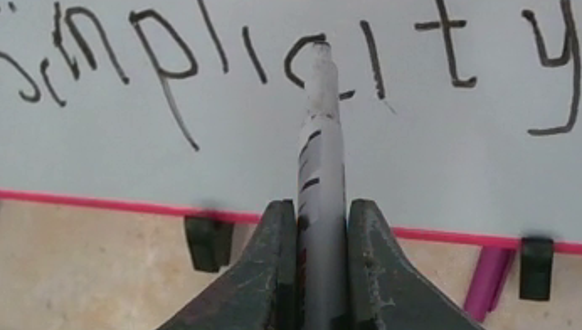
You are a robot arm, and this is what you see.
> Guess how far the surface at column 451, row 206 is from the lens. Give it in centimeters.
30.2 cm, roughly.
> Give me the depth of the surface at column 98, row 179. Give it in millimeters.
361 mm from the camera.
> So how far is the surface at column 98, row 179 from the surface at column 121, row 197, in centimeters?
About 1.4 cm, straight-line.
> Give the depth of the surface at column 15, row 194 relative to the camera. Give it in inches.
Looks like 15.3 in.
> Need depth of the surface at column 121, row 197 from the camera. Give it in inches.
14.3 in.
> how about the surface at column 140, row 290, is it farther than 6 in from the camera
Yes.
